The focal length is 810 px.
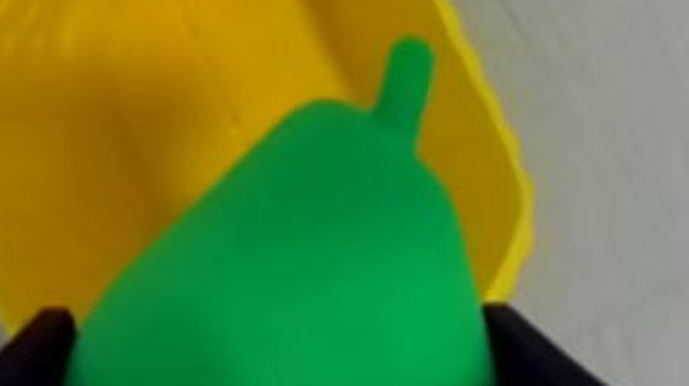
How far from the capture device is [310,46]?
359 mm

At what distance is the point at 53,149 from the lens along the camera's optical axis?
0.33m

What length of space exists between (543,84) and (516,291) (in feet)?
0.32

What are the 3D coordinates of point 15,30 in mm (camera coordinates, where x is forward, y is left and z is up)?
(316, 138, 69)

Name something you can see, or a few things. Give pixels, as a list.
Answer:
- pear (291, 334)

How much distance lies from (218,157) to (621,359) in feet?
0.71

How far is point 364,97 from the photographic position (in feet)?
1.17

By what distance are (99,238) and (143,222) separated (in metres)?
0.03

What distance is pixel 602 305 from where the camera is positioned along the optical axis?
1.212ft

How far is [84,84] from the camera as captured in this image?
350 millimetres

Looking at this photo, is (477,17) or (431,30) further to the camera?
(477,17)

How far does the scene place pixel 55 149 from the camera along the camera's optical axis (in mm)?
332

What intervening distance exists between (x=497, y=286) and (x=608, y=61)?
0.533 ft

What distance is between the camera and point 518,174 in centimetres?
24.9

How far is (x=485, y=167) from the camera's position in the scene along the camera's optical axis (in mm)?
261

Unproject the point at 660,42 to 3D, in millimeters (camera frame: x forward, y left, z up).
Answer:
(358, -151, 70)
